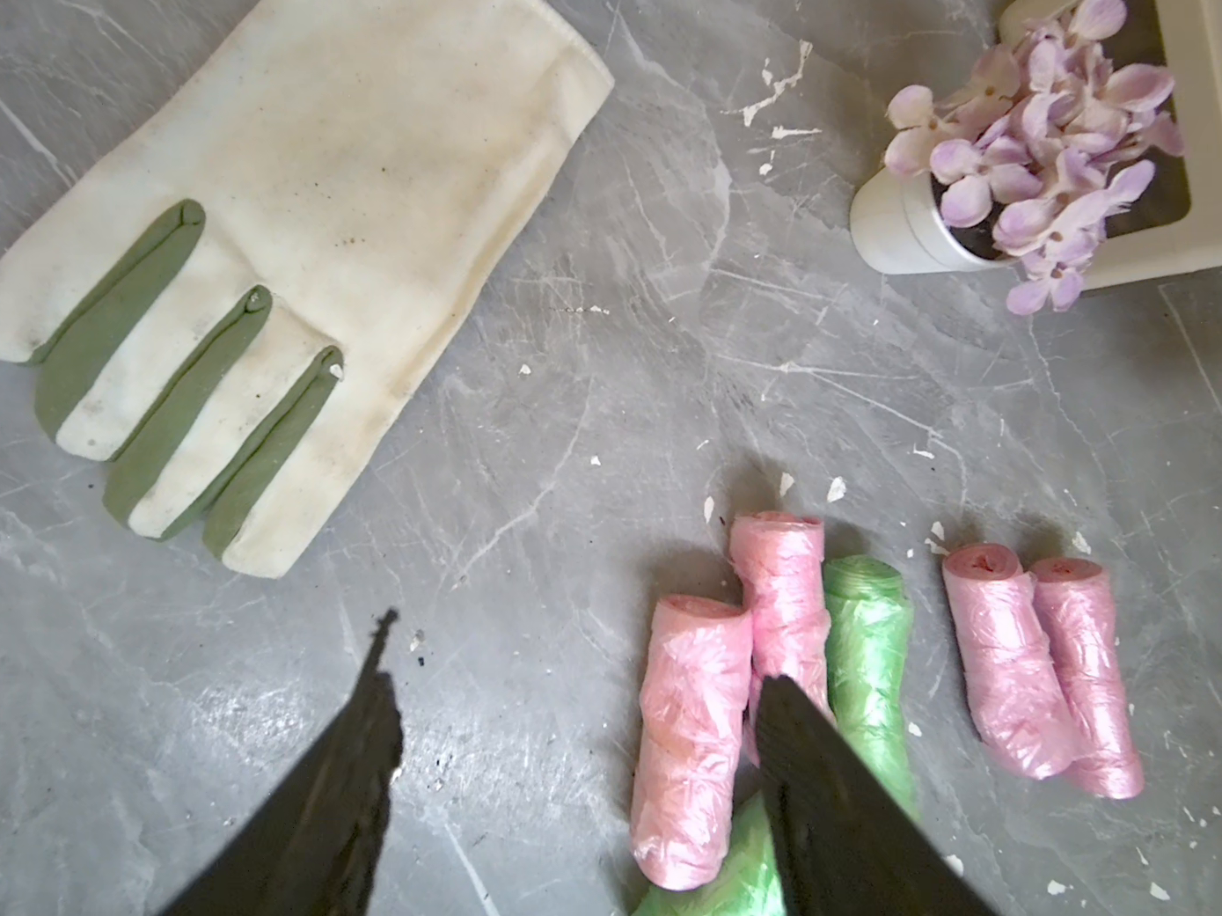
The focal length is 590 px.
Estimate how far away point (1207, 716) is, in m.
0.35
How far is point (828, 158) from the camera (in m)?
0.31
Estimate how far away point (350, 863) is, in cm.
8.0
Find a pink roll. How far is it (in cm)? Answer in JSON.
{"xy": [703, 630], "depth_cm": 23.9}
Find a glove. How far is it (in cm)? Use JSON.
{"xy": [240, 289], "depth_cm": 22.4}
